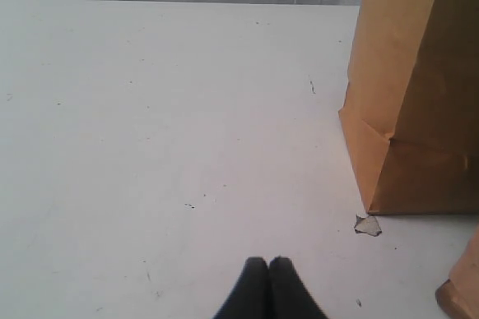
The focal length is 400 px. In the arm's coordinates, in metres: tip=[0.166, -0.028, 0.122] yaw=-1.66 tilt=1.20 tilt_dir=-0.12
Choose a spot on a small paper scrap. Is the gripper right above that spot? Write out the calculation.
Small paper scrap: pixel (368, 226)
Spot straight below the gripper: below the picture
Gap right in the picture ≈ 0.090 m
Gap up in the picture ≈ 0.141 m
Picture right, in the arm's axes = (cos(yaw), sin(yaw)) = (cos(-1.66), sin(-1.66)) = (-0.089, -0.996)
Picture up, in the arm's axes = (-sin(yaw), cos(yaw)) = (0.996, -0.089)
Move = gap right · picture right + gap up · picture up = 0.090 · (-0.089, -0.996) + 0.141 · (0.996, -0.089) = (0.132, -0.102) m
Goal = tip + move = (0.166, -0.028) + (0.132, -0.102) = (0.298, -0.130) m
Distance to move = √(0.132² + (-0.102)²) = 0.167 m
Lined up (within 0.02 m)? 0.167 ≥ 0.02, so no
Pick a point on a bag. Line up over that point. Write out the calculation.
Bag: pixel (436, 108)
Spot straight below the gripper: below the picture
Gap right in the picture ≈ 0.109 m
Gap up in the picture ≈ 0.151 m
Picture right, in the arm's axes = (cos(yaw), sin(yaw)) = (cos(-1.66), sin(-1.66)) = (-0.089, -0.996)
Picture up, in the arm's axes = (-sin(yaw), cos(yaw)) = (0.996, -0.089)
Move = gap right · picture right + gap up · picture up = 0.109 · (-0.089, -0.996) + 0.151 · (0.996, -0.089) = (0.141, -0.122) m
Goal = tip + move = (0.166, -0.028) + (0.141, -0.122) = (0.307, -0.150) m
Distance to move = √(0.141² + (-0.122)²) = 0.186 m
Lined up to begin with (within 0.02 m)? 0.186 ≥ 0.02, so no
